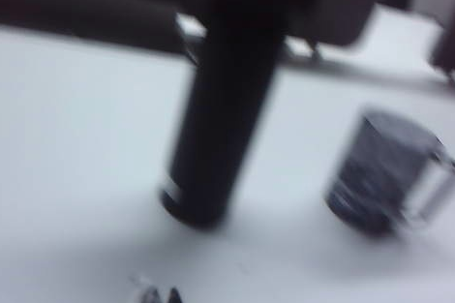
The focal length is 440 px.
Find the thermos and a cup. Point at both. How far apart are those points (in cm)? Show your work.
Thermos: at (226, 105), depth ≈ 31.5 cm
Cup: at (380, 171), depth ≈ 39.9 cm
Difference across the image ≈ 15.5 cm
Depth difference = 39.9 - 31.5 = 8.4 cm
Total distance = √(difference across the image² + depth difference²) = √(15.5² + 8.4²) = 17.6 cm
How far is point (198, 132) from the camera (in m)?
0.330
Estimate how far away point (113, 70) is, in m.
0.583
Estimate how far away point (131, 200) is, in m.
0.371
